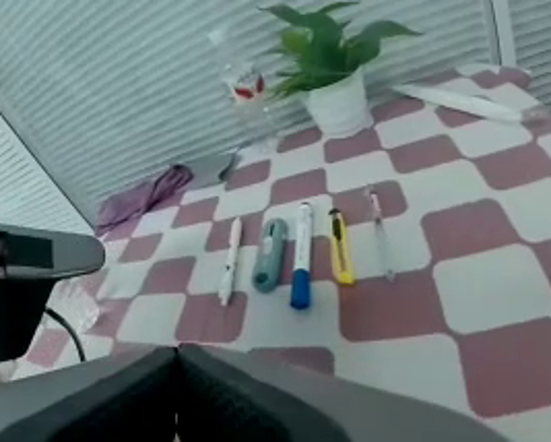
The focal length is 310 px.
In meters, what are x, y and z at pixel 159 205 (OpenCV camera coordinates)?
(-0.226, -0.029, 0.585)

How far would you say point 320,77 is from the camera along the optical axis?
43.0cm

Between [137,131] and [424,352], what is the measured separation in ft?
2.214

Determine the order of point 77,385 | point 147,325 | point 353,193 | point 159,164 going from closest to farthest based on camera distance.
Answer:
point 77,385, point 147,325, point 353,193, point 159,164

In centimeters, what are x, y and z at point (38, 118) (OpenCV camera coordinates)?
(-60.1, -26.4, 61.9)

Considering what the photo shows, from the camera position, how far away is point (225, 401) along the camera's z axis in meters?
0.082

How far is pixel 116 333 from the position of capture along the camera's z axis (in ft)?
1.180

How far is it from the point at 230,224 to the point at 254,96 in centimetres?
21.9

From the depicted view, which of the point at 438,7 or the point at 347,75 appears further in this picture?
the point at 438,7

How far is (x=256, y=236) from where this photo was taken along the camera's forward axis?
0.411 metres

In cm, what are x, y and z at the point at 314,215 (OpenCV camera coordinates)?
(4.9, -0.6, 40.1)

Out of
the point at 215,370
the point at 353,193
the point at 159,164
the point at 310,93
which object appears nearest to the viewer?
the point at 215,370

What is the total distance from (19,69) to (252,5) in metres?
0.579

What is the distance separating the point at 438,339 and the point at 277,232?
0.206m

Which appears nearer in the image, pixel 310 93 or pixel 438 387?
pixel 438 387

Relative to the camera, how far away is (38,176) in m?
0.704

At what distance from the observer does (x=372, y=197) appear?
1.221ft

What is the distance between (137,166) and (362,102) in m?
0.541

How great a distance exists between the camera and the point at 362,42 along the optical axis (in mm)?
429

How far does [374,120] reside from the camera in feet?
1.682

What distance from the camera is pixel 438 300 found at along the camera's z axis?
26.5 cm

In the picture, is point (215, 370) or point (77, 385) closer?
point (77, 385)

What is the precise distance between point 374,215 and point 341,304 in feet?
0.360
